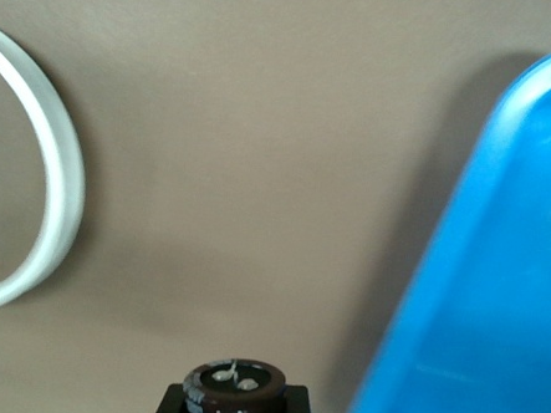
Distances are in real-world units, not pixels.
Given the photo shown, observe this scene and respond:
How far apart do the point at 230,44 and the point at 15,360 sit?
231 millimetres

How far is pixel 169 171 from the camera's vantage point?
0.837ft

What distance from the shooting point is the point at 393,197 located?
24.9 cm

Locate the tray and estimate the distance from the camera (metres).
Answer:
(535, 317), 0.254 metres

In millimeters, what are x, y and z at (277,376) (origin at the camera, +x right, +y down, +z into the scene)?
(1, 51, 142)

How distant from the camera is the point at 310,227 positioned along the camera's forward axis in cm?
25.6

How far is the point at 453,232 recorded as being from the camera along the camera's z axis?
217 millimetres

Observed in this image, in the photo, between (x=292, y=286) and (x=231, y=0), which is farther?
(x=292, y=286)

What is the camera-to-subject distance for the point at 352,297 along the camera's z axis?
26.3 cm

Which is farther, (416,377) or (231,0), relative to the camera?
(416,377)

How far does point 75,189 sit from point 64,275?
0.193 ft

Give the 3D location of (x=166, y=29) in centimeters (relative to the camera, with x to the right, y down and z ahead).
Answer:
(-5.3, -8.5, 24.0)

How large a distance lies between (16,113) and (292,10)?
15.2 centimetres

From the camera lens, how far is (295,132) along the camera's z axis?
0.246 m

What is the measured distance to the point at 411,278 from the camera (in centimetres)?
25.8

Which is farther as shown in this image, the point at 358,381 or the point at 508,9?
the point at 358,381

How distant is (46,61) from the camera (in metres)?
0.248

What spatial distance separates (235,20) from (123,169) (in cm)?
9.5
